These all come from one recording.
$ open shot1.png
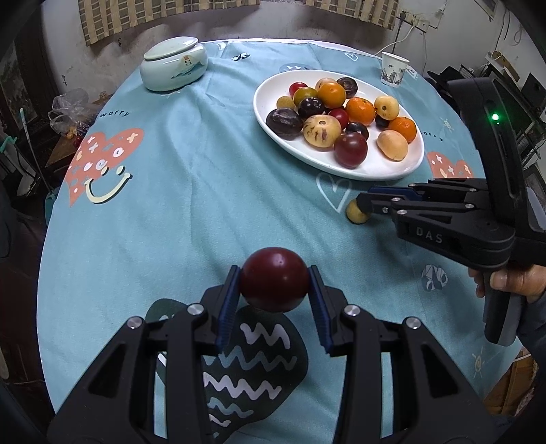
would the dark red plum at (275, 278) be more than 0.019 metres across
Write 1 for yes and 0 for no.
1

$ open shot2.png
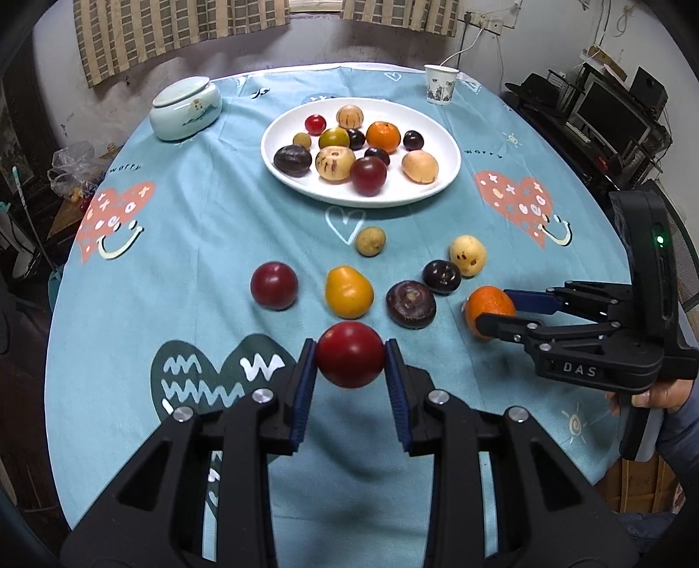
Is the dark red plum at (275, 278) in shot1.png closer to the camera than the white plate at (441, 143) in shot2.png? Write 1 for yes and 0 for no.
1

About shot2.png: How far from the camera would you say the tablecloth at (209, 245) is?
0.243 metres.

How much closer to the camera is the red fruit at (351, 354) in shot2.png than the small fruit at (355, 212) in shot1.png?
0.085 metres.

